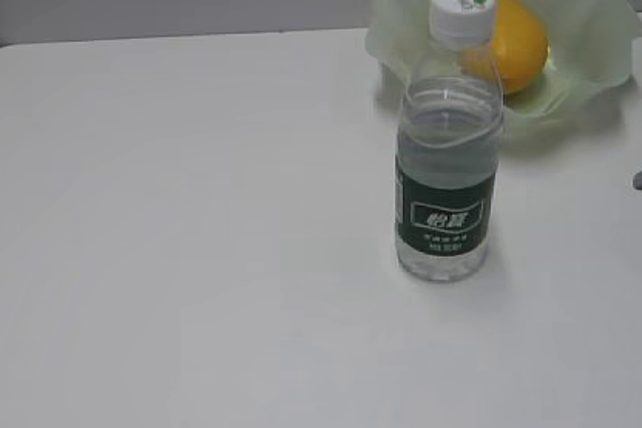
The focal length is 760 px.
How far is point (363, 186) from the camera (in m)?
0.546
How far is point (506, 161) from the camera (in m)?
0.561
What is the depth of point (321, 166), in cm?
56.2
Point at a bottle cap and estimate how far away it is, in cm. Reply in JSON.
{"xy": [462, 6], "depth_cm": 36.3}
